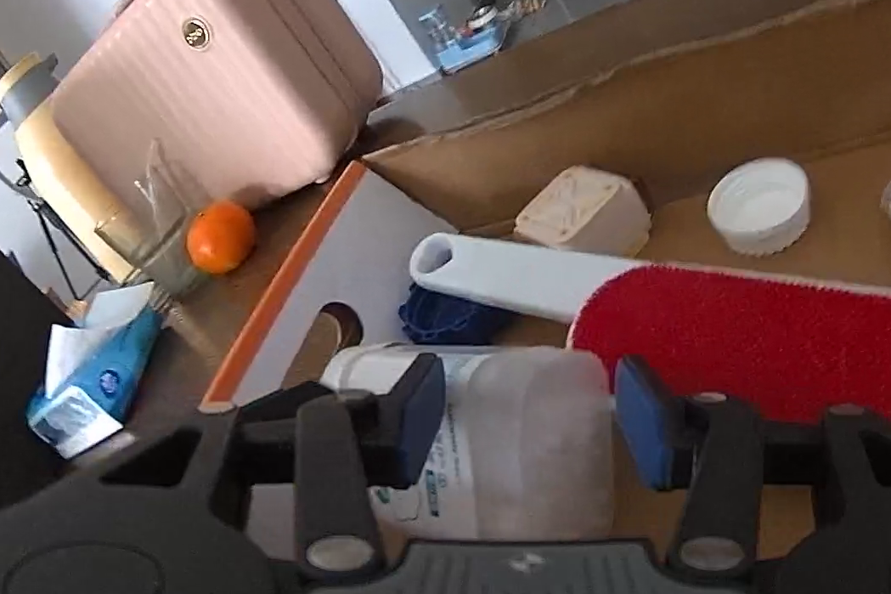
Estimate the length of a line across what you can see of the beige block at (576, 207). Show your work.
Physical size ≈ 5.2 cm
Edge pixels: (529, 202), (650, 217)
Apparent size = √((650 - 529)² + (217 - 202)²) = 122 px
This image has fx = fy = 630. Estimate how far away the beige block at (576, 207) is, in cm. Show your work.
Depth = focal length · physical size / apparent size = 630 · 5.2 / 122 = 26.9 cm
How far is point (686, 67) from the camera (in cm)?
24.0
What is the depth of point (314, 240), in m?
0.276
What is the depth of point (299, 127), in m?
0.480
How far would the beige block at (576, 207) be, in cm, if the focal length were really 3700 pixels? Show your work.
Depth = focal length · physical size / apparent size = 3700 · 5.2 / 122 = 157.7 cm
